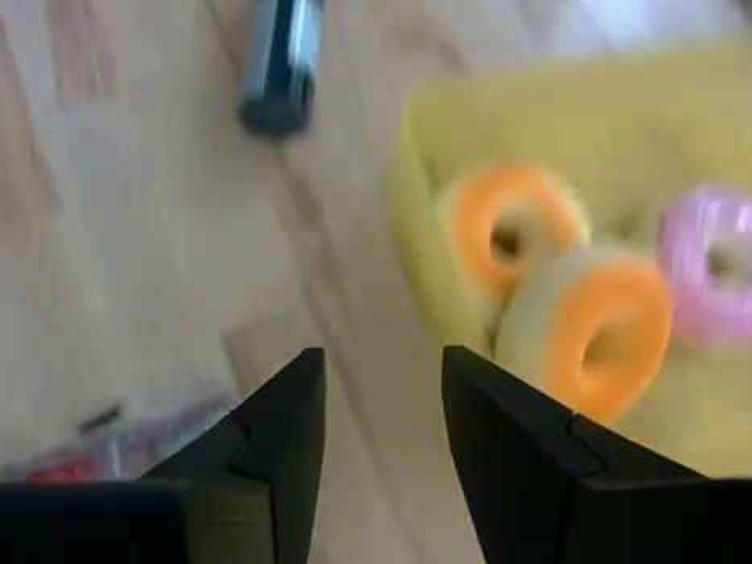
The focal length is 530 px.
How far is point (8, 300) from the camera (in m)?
0.221
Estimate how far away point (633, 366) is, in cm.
21.6
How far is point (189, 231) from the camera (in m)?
0.241
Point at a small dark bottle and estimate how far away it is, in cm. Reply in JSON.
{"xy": [268, 81], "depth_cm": 23.3}
